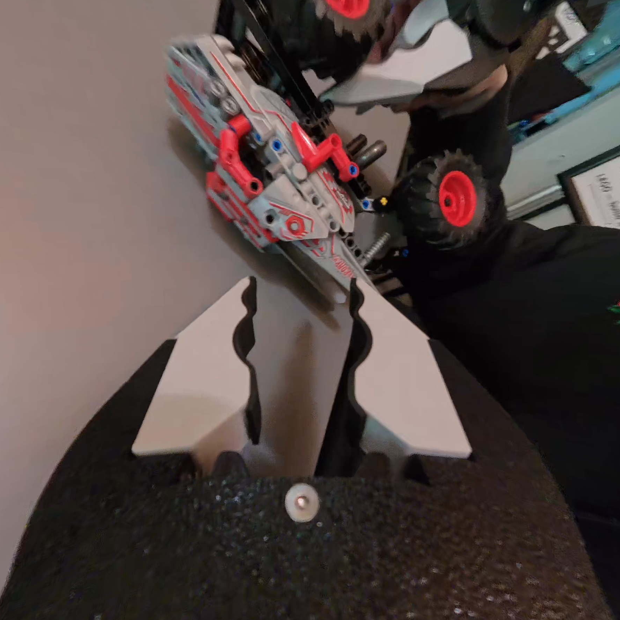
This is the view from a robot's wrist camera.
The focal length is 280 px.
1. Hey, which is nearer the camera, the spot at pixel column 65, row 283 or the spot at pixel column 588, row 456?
the spot at pixel column 65, row 283
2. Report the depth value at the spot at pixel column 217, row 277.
about 6.5 in
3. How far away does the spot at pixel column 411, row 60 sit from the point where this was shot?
about 6.5 in
